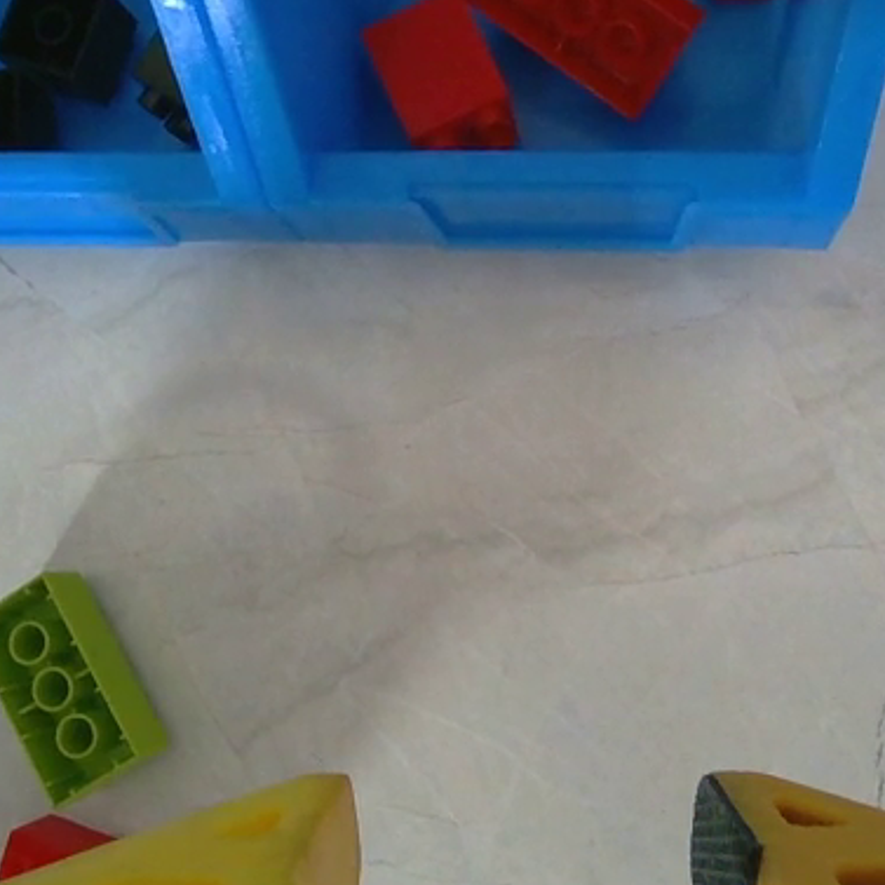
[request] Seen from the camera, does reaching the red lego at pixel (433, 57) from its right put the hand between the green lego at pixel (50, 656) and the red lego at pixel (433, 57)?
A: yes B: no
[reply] B
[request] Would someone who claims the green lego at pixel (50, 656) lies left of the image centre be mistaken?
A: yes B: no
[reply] B
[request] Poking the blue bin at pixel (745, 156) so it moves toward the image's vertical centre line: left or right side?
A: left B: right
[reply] B
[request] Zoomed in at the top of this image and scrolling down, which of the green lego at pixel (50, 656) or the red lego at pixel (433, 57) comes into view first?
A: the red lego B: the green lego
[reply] A
